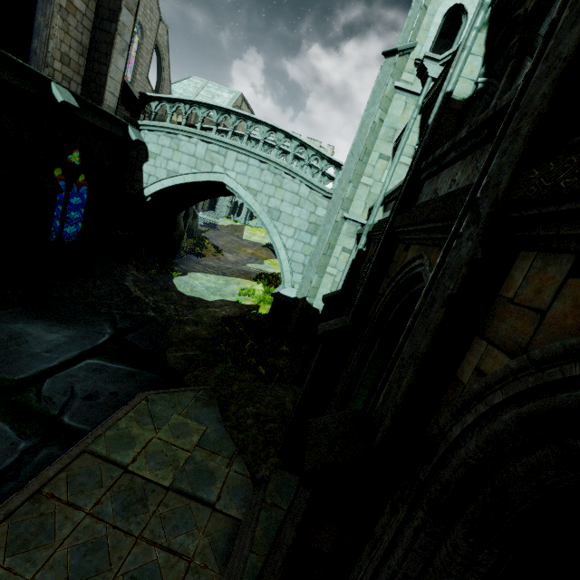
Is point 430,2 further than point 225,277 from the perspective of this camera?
No

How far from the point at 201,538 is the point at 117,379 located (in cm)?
445

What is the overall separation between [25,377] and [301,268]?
29.4 ft

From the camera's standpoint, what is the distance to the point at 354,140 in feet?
35.1

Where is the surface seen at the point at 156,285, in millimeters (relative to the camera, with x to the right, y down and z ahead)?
(-6007, -183, 13031)

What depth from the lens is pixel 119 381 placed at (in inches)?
283

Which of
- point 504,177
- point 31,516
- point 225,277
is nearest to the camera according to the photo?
point 504,177

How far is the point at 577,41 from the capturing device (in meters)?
1.55

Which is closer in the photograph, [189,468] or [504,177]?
[504,177]

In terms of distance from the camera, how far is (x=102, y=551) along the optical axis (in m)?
3.77

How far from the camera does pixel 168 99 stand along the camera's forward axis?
38.9ft

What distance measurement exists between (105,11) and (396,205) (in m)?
14.5

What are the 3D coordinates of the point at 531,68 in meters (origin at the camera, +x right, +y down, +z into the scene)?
(1.62, -1.49, 1.95)

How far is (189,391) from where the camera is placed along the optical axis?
727 centimetres

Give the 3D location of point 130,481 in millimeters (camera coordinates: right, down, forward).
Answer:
(-2588, 3119, 4719)

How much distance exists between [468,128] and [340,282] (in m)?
8.37

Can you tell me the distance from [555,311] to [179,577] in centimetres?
514

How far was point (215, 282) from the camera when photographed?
1675 cm

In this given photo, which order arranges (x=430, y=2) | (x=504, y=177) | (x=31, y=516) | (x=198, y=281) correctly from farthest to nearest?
(x=198, y=281)
(x=430, y=2)
(x=31, y=516)
(x=504, y=177)

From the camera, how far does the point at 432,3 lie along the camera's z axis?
977 cm

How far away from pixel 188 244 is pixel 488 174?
24734 millimetres

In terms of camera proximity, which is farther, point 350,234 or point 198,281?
point 198,281

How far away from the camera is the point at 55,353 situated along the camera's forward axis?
7332 mm
